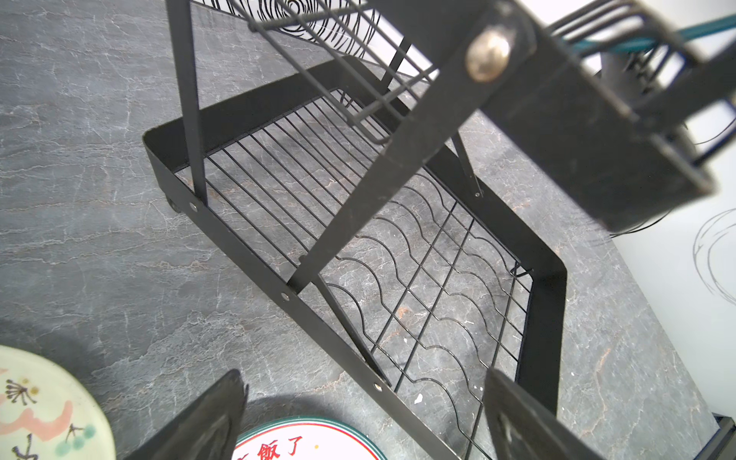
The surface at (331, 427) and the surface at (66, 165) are 307 mm apart.
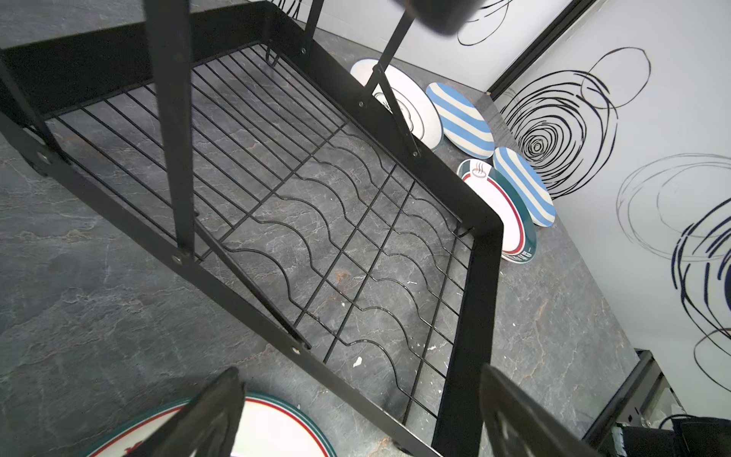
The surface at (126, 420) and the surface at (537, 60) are 984 mm apart.
